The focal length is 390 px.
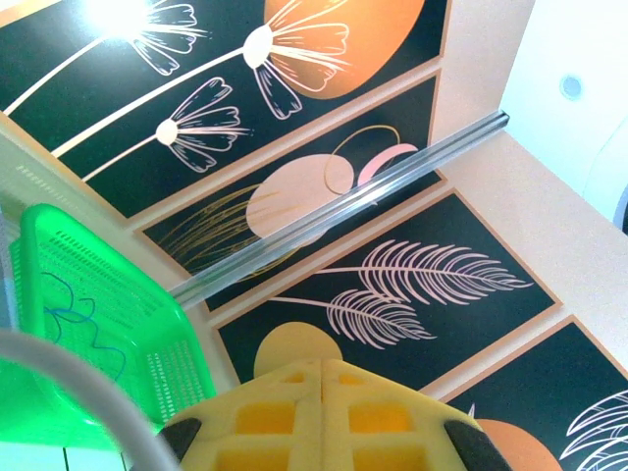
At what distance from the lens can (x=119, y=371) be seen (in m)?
0.58

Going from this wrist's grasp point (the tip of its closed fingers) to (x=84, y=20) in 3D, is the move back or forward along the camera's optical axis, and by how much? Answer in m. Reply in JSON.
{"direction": "forward", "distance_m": 0.300}

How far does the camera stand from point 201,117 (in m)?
0.55

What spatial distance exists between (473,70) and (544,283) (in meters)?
0.44

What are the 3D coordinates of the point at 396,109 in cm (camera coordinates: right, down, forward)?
(16.3, -24.7, 74.5)

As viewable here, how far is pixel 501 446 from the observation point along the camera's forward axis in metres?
0.66

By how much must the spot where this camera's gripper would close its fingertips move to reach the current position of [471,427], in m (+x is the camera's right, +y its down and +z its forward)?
(0.024, -0.003, -0.031)

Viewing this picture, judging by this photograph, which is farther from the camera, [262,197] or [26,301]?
[262,197]

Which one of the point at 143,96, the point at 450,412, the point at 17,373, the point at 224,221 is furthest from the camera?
the point at 224,221

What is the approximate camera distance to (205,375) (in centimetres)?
64.4

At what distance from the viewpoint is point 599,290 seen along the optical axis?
2.400 ft

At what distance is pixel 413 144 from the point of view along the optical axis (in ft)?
2.86

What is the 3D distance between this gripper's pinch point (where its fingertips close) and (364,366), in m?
0.70

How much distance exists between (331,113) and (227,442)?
2.165 feet

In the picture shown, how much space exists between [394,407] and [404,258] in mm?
785

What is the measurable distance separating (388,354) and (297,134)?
44.8 centimetres

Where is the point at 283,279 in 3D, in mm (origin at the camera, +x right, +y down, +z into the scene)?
(-64, 92, 860)

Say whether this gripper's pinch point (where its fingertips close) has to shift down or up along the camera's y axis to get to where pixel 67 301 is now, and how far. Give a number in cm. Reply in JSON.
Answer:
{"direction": "down", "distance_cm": 5.3}

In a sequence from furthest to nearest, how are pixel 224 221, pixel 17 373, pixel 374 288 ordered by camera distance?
pixel 374 288, pixel 224 221, pixel 17 373

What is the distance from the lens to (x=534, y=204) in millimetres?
835

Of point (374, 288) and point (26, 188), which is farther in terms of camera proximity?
point (374, 288)

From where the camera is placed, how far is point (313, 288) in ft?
2.75

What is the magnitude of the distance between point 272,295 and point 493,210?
51.8cm

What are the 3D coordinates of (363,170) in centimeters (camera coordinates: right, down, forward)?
(11.3, -14.8, 85.2)

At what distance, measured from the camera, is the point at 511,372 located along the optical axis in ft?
2.30

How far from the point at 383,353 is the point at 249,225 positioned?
1.220 feet

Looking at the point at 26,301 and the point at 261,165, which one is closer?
the point at 26,301
